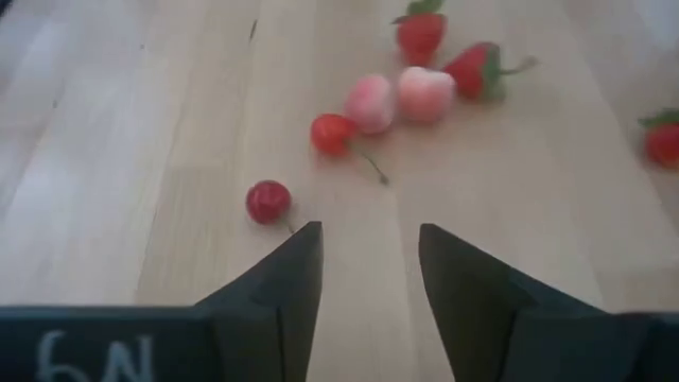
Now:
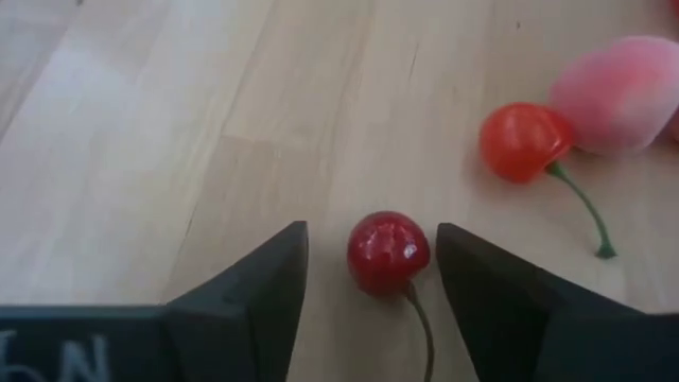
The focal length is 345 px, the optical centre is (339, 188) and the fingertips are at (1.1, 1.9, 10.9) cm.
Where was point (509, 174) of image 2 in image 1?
[329, 152]
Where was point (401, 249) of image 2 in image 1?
[274, 197]
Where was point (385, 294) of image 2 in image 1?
[267, 221]
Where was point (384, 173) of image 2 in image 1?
[265, 166]
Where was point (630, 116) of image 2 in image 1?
[369, 112]
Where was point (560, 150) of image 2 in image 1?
[349, 135]
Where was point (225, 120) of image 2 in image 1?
[168, 156]
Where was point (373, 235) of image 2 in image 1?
[257, 192]
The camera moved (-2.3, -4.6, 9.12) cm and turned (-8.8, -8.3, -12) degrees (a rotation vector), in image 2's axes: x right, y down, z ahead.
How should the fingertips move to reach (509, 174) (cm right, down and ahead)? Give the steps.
In image 1: (329, 152)
Lens distortion: small
Corrected for the turn = (329, 152) rotated by (8.8, 8.3, 12) degrees = (393, 101)
Parallax in x = 393 - 509 = -116 px
Pixels from centre = 393 - 339 = 54 px
Depth = (focal length * move right - pixels from centre * move ahead) / parallax = (345 * (-2.3) - 54 * 9.12) / (-116) = (-793.5 - 492.48) / (-116) = -1285.98 / (-116) = 11.1 cm
Right of the camera = (x - centre x) * depth / focal length = (509 - 339) * 11.1 / 345 = 5.5 cm
Down from the camera = (y - centre y) * depth / focal length = (174 - 188) * 11.1 / 345 = -0.5 cm
Offset = (right, down, depth) - fingertips = (5.5, -0.5, 11.1) - (1.1, 1.9, 10.9) = (4.4, -2.4, 0.2) cm
Between the fingers? no
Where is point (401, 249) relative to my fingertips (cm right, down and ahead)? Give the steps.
In image 1: (274, 197)
Lens distortion: small
Corrected for the turn = (274, 197) rotated by (8.8, 8.3, 12) degrees = (329, 136)
Parallax in y = 136 - 249 = -113 px
Pixels from centre = 136 - 188 = -52 px
Depth = (focal length * move down - pixels from centre * move ahead) / parallax = (345 * (-4.6) - (-52) * 9.12) / (-113) = (-1587 - (-474.24)) / (-113) = -1112.76 / (-113) = 9.8 cm
Right of the camera = (x - centre x) * depth / focal length = (401 - 339) * 9.8 / 345 = 1.8 cm
Down from the camera = (y - centre y) * depth / focal length = (249 - 188) * 9.8 / 345 = 1.7 cm
Offset = (right, down, depth) - fingertips = (1.8, 1.7, 9.8) - (1.1, 1.9, 10.9) = (0.7, -0.2, -1.1) cm
Between the fingers? yes
